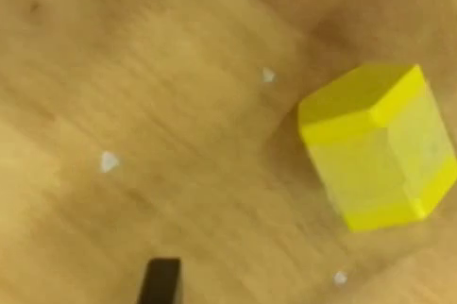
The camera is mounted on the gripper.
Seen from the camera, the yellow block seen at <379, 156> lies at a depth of 198 millimetres.
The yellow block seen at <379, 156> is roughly 40 millimetres across.
